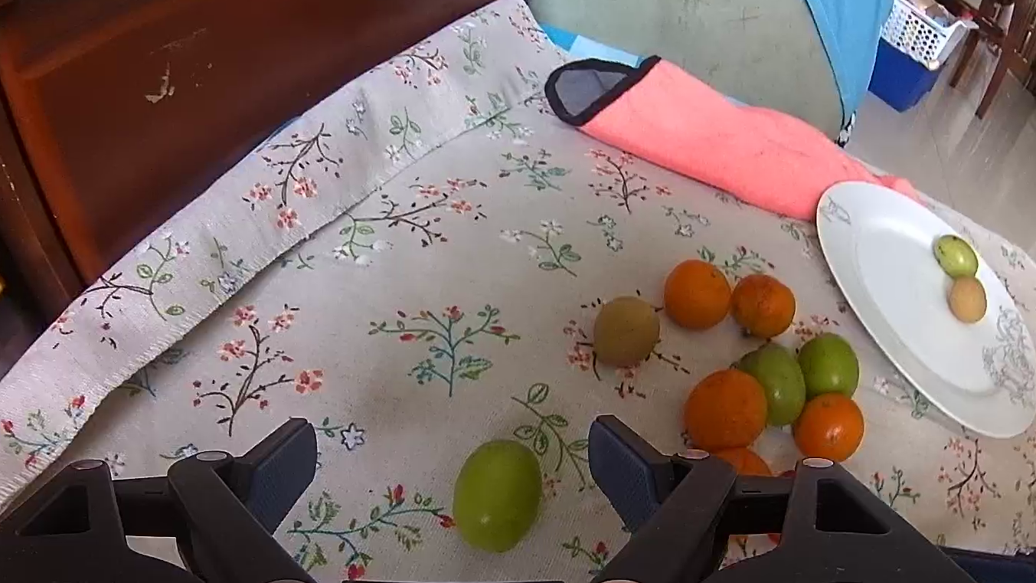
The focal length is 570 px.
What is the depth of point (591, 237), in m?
0.28
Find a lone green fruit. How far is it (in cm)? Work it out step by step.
Pixel: (498, 494)
Endpoints: (453, 491), (542, 500)
Apparent size = √((542 - 453)² + (500 - 491)²) = 89 px
True size ≈ 2.8 cm
Depth = focal length · true size / apparent size = 570 · 2.8 / 89 = 17.9 cm
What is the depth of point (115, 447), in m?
0.19
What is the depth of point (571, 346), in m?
0.23
